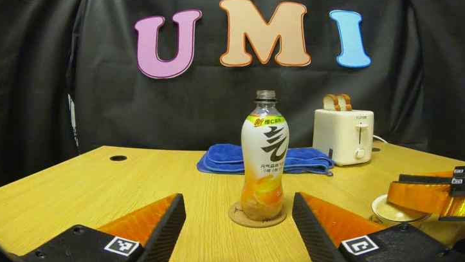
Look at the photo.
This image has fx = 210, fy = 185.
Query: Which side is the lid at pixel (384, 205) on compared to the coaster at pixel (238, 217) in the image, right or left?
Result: Right
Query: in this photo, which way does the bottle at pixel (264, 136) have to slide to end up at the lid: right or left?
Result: Right
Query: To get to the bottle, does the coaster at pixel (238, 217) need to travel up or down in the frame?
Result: Up
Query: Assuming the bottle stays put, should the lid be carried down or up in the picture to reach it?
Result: Up
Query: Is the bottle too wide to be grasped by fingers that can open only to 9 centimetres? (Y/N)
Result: N
